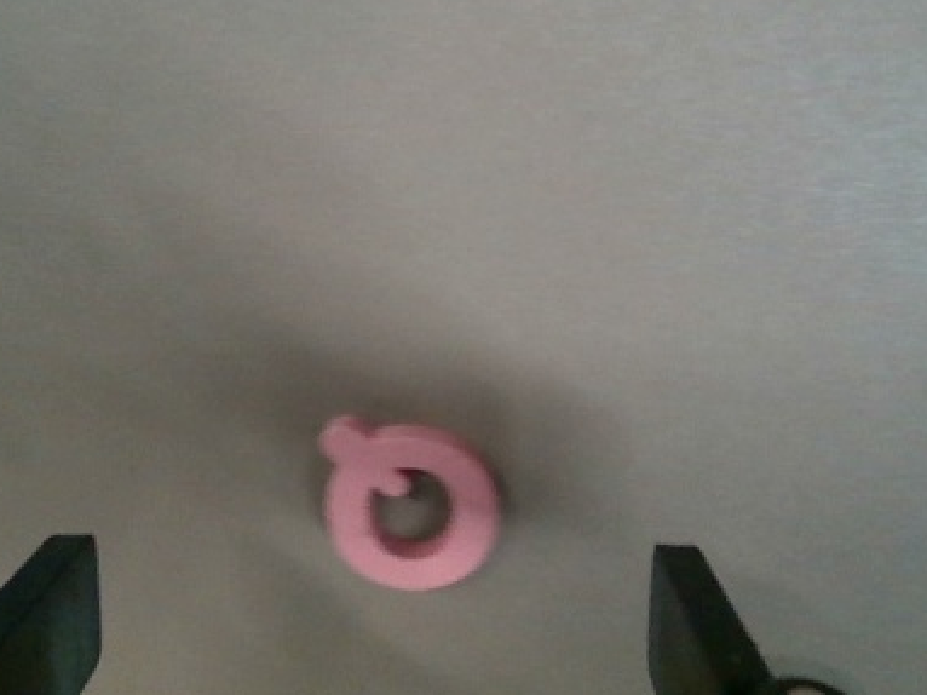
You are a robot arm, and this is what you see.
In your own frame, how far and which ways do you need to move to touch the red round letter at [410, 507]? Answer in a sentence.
For the tool tip to get to the red round letter at [410, 507], move it 0.5 centimeters to the right, 0.6 centimeters up and 2.3 centimeters forward.
